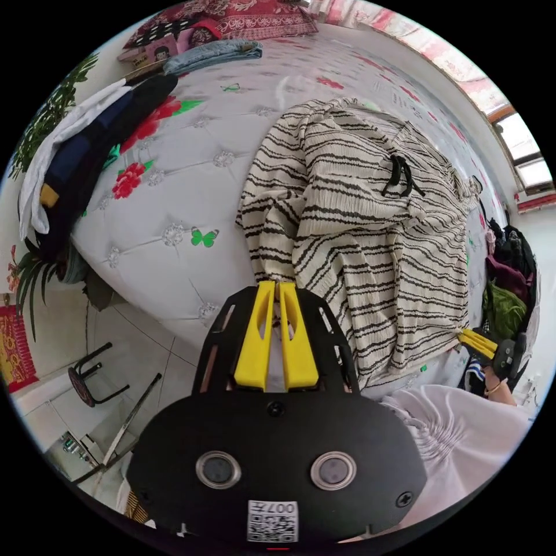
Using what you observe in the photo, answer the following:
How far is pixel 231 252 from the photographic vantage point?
191mm

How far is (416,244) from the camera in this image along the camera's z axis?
0.216 metres

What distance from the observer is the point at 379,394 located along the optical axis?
0.211 meters

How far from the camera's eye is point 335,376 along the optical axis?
0.061m

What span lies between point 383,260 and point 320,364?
0.688 feet

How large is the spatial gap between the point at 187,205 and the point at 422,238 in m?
0.381

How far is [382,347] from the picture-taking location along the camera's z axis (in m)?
0.201

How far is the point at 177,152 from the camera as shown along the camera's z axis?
0.599 ft

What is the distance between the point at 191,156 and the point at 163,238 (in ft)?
0.459

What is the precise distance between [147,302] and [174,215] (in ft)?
0.406

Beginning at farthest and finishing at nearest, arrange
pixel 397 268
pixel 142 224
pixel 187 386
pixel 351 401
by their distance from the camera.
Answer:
pixel 187 386 → pixel 397 268 → pixel 142 224 → pixel 351 401

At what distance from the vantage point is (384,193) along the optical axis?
0.200 m

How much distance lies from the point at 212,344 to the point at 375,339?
218mm

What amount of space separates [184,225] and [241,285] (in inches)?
4.41

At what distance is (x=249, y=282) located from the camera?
0.629 ft

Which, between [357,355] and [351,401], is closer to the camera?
[351,401]

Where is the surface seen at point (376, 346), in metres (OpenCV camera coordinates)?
(0.140, 0.093, 0.200)

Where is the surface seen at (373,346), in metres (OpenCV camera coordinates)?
(0.134, 0.092, 0.199)

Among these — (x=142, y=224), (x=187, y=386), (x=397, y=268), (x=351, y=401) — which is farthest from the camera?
(x=187, y=386)

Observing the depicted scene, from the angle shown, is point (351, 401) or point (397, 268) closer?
point (351, 401)

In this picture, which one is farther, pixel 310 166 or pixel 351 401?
pixel 310 166

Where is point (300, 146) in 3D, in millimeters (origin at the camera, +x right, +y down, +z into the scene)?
(32, -201, 193)

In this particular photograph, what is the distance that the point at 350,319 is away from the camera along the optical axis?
0.657 ft
